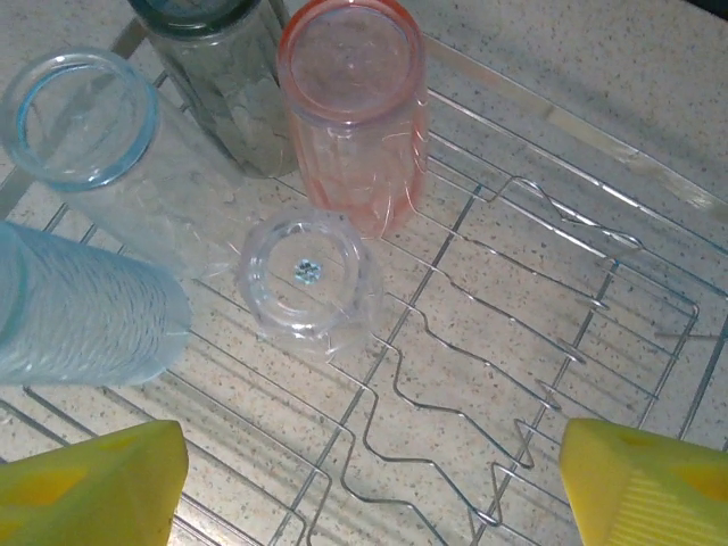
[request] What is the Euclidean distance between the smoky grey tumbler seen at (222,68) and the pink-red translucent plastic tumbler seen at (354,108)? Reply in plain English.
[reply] From the smoky grey tumbler seen at (222,68) to the pink-red translucent plastic tumbler seen at (354,108) it is 7.1 centimeters.
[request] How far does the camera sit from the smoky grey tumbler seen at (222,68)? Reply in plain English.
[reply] The scene depth at the smoky grey tumbler seen at (222,68) is 20.0 centimeters.
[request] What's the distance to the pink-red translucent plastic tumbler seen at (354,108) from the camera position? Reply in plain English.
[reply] Measured from the camera, the pink-red translucent plastic tumbler seen at (354,108) is 17.4 centimeters away.
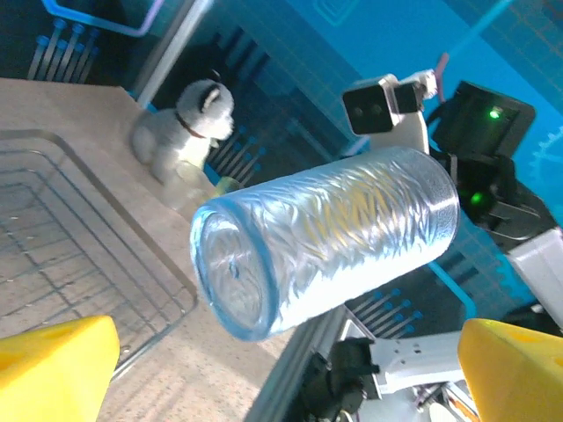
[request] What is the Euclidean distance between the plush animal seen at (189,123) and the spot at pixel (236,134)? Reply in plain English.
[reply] From the plush animal seen at (189,123) to the spot at pixel (236,134) it is 20.6 centimeters.
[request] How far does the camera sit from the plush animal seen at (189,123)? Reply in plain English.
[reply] The scene depth at the plush animal seen at (189,123) is 66.2 centimeters.
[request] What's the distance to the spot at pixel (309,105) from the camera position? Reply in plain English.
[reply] Measured from the camera, the spot at pixel (309,105) is 77.2 centimeters away.
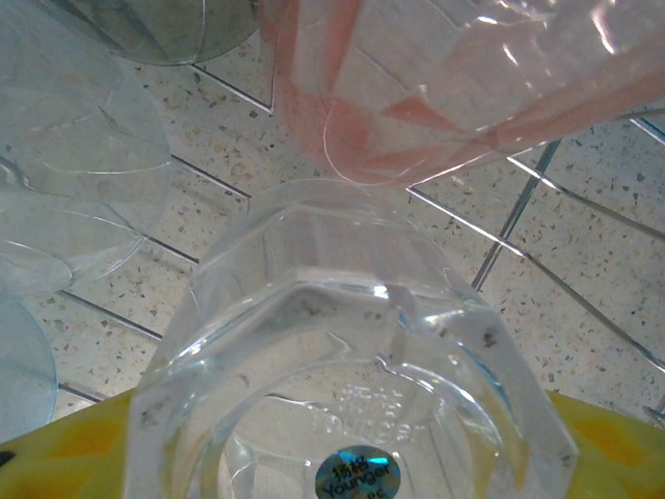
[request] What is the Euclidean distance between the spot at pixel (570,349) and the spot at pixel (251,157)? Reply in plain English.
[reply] From the spot at pixel (570,349) to the spot at pixel (251,157) it is 17.6 centimeters.
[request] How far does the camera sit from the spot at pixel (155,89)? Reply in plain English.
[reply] The scene depth at the spot at pixel (155,89) is 15.8 centimeters.
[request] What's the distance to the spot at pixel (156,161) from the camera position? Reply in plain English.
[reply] Measured from the camera, the spot at pixel (156,161) is 16.1 centimeters away.
